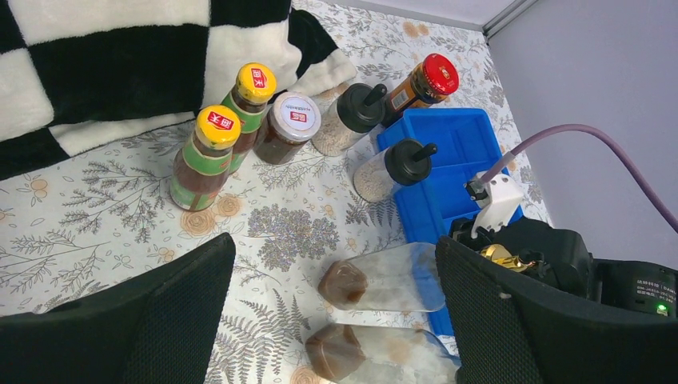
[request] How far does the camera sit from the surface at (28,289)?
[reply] 322 millimeters
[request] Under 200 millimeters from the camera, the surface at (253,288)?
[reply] No
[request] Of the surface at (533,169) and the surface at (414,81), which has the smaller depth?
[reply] The surface at (414,81)
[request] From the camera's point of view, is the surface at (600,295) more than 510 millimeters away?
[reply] No
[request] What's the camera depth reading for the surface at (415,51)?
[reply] 702 millimeters
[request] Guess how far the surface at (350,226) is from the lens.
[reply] 512 millimeters
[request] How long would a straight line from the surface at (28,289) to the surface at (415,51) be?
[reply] 702 millimeters
